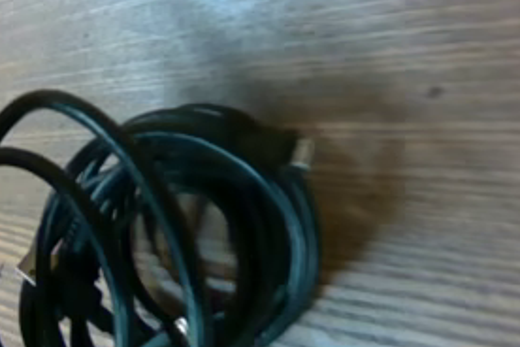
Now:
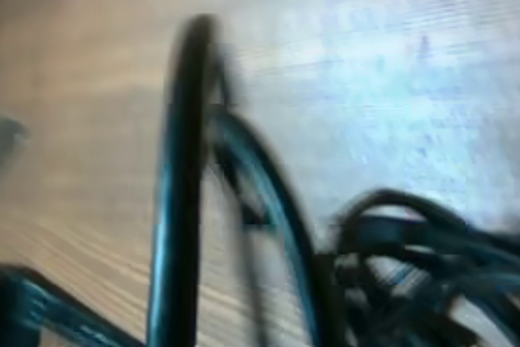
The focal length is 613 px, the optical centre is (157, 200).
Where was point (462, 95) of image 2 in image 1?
out of view
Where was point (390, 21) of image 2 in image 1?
out of view
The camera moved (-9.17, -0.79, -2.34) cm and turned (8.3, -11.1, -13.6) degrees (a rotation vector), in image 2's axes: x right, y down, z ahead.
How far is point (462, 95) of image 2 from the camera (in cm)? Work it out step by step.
In image 1: out of view, so can't triangulate
Estimated depth ≈ 27.1 cm
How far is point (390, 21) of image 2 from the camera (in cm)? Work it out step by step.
In image 1: out of view, so can't triangulate
Estimated depth ≈ 30.5 cm
